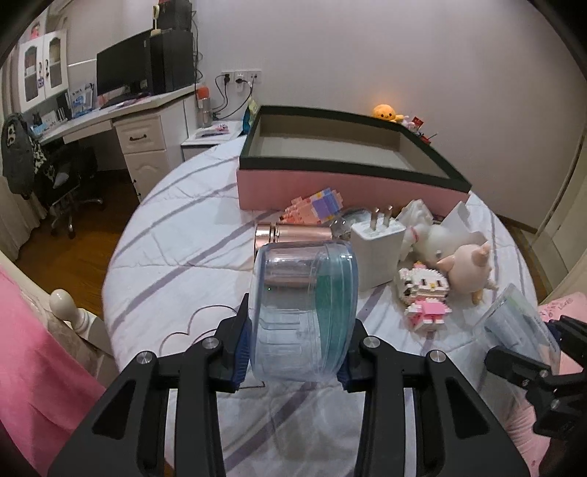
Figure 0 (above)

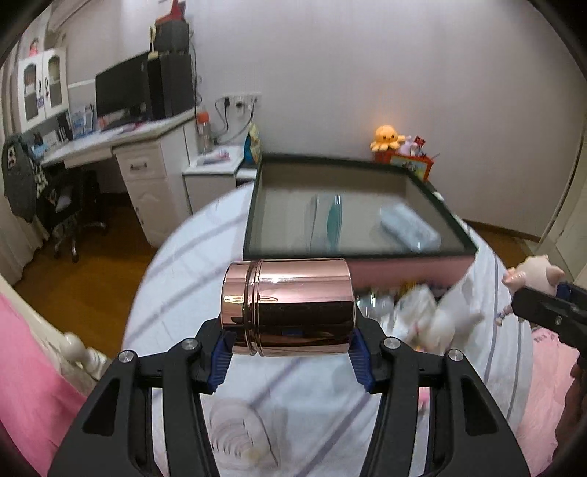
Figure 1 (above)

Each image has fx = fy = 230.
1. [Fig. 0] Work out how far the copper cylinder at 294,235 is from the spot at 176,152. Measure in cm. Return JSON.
{"value_cm": 116.2}
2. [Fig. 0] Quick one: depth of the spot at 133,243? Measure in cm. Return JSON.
{"value_cm": 18.2}
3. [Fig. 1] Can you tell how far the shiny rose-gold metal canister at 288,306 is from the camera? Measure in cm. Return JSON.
{"value_cm": 8.2}
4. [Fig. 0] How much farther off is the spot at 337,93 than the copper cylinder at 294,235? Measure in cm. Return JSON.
{"value_cm": 98.8}
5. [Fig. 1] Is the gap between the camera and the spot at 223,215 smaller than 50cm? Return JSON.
{"value": true}
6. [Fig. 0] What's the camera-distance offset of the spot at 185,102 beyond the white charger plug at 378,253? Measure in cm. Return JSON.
{"value_cm": 82.0}
